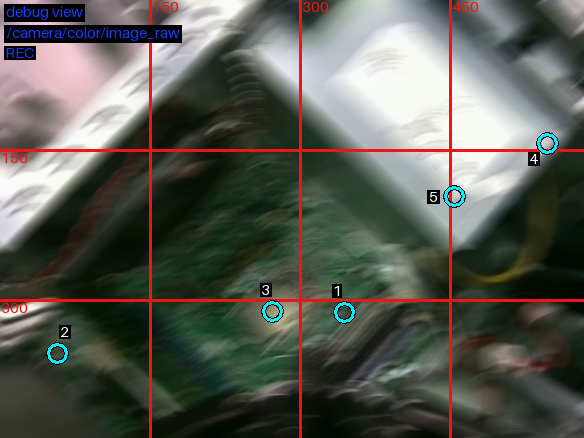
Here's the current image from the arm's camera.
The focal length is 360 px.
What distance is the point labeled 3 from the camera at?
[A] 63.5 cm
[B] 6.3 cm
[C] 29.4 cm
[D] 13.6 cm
[C]
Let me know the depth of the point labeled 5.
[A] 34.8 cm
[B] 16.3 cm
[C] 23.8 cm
[B]
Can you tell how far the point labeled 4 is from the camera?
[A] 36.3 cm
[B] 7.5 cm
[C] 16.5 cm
[C]
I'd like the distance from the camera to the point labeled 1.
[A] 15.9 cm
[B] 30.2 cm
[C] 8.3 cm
[B]
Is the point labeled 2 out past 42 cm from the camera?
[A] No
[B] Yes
[A]
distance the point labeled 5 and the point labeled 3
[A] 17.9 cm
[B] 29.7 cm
[A]
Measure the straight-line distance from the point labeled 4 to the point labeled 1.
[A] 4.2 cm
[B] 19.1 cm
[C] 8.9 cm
[B]
